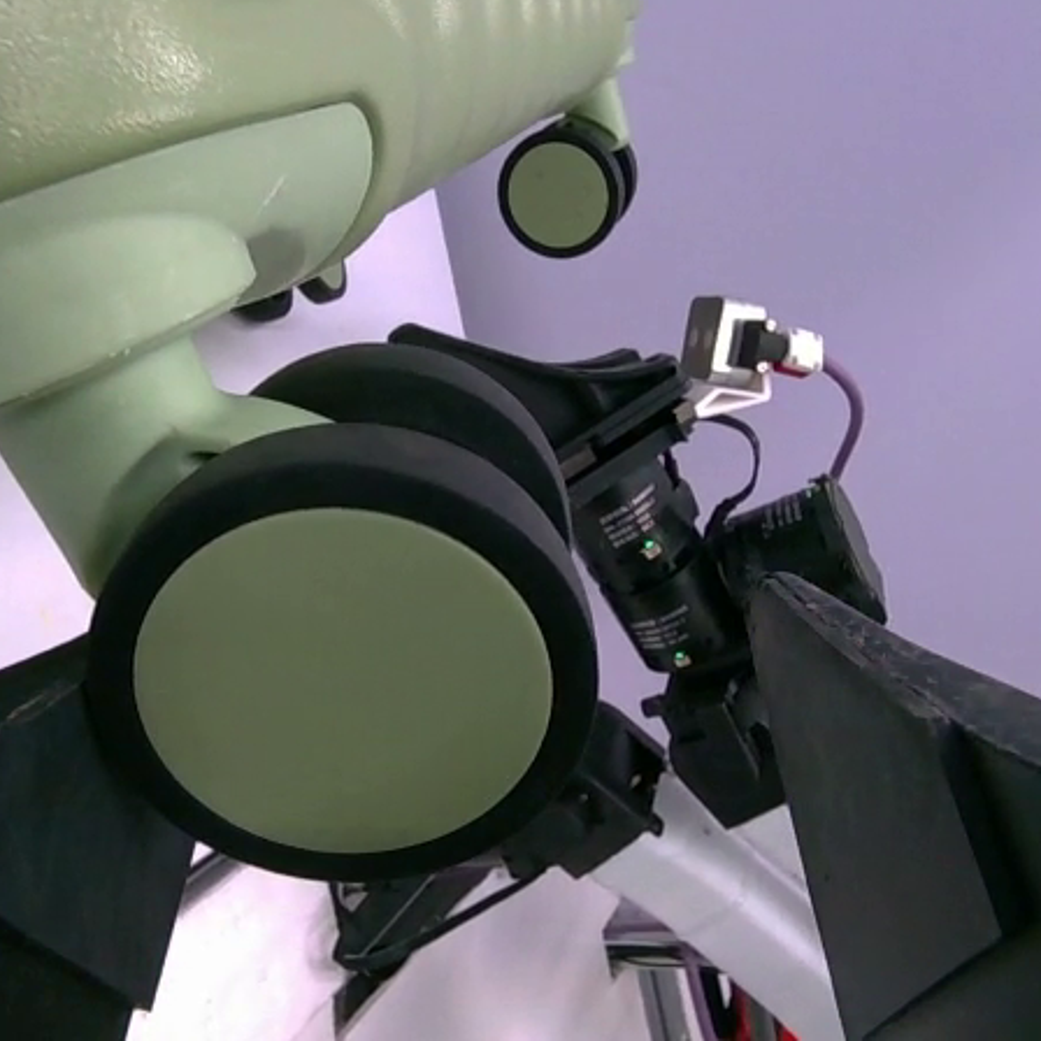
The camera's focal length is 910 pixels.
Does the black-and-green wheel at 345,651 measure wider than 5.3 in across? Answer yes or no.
no
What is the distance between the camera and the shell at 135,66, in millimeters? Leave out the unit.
93
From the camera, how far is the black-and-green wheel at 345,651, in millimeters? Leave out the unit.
100
